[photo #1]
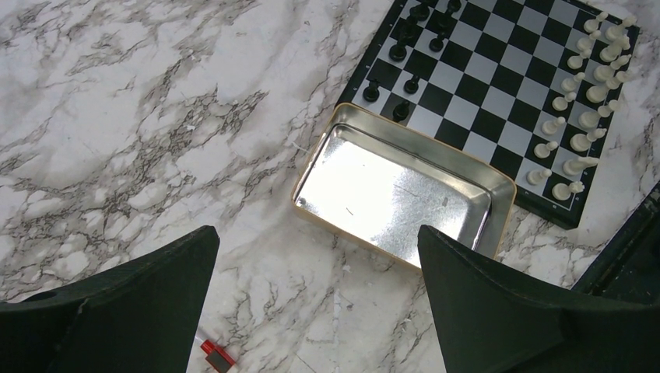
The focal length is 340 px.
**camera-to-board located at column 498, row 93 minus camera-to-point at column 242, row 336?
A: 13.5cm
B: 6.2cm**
B

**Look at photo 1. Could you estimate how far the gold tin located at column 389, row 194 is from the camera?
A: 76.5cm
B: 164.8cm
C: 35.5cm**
C

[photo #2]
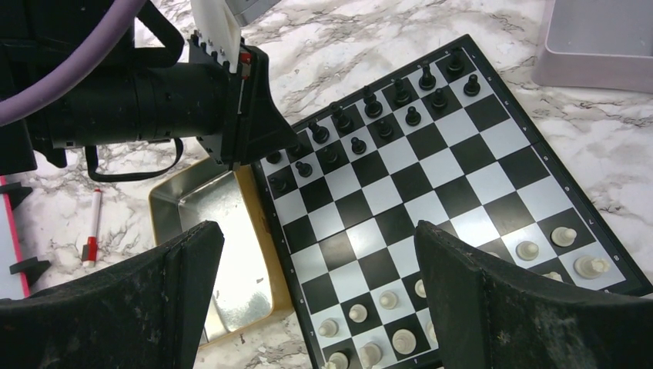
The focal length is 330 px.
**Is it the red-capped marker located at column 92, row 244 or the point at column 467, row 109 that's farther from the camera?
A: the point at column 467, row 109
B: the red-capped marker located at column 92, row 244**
B

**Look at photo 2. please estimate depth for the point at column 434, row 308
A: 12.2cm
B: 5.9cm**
A

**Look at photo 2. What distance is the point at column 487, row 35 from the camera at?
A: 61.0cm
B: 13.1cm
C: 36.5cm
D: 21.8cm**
C

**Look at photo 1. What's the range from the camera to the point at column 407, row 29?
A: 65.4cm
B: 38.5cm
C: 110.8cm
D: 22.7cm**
B

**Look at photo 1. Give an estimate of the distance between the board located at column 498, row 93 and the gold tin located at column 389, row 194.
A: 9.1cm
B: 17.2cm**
B

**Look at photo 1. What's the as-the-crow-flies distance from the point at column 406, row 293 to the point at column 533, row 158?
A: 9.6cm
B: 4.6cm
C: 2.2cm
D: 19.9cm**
D

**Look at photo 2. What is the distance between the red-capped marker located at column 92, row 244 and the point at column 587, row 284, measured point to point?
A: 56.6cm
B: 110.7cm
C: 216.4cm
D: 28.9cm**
A

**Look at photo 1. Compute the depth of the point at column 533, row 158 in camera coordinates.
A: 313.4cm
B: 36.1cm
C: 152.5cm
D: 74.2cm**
B

